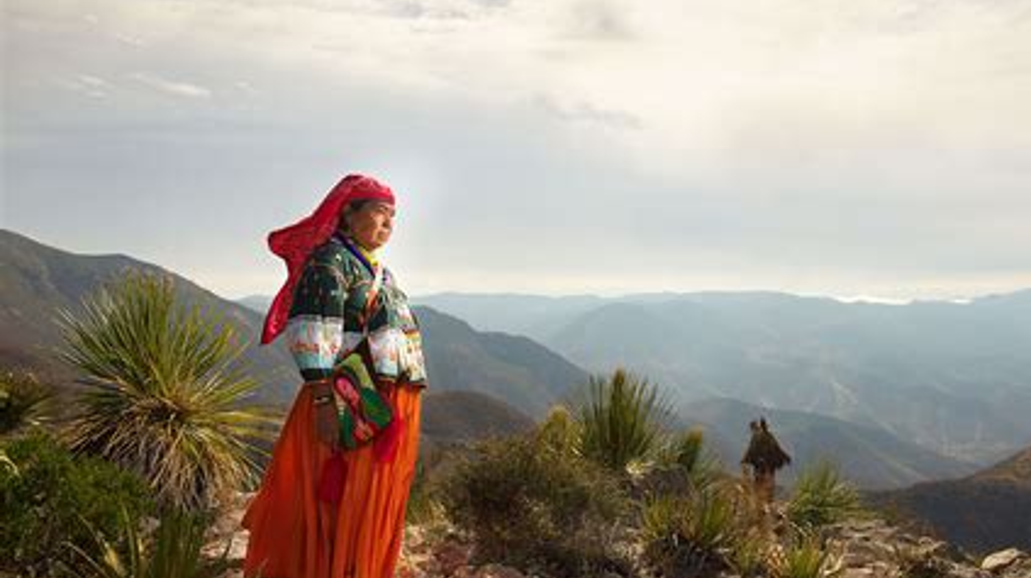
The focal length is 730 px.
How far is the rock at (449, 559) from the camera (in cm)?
543.4
